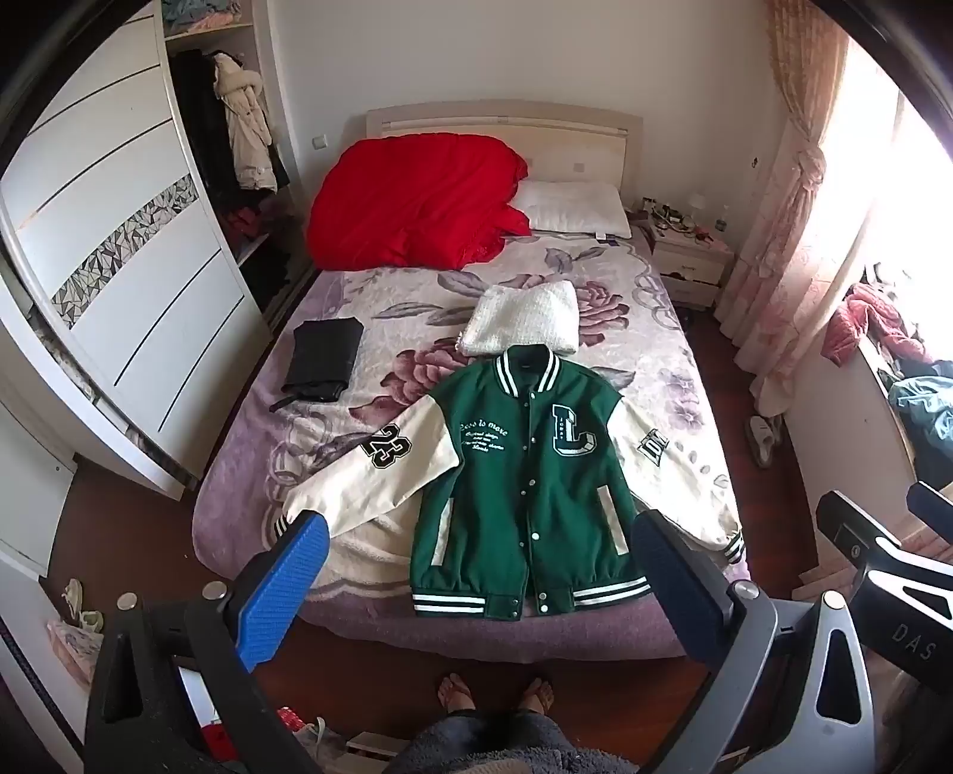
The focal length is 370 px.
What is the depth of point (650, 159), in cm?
143.5
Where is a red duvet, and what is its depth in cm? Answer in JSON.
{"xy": [417, 202], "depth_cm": 129.9}
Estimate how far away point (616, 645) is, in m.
0.61
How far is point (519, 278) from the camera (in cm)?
129.0
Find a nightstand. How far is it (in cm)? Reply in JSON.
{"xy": [691, 256], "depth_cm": 151.7}
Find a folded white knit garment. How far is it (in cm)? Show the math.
Pixel: (524, 327)
Opposite edges: (471, 316), (580, 315)
Size in the image = sqrt((580 - 471)**2 + (316 - 315)**2) = 109 px
Real size ~ 33.3 cm
Distance = focal length * real size / size in the image = 370 * 33.3 / 109 = 113.0 cm
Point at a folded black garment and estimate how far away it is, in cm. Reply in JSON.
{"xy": [321, 357], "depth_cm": 104.0}
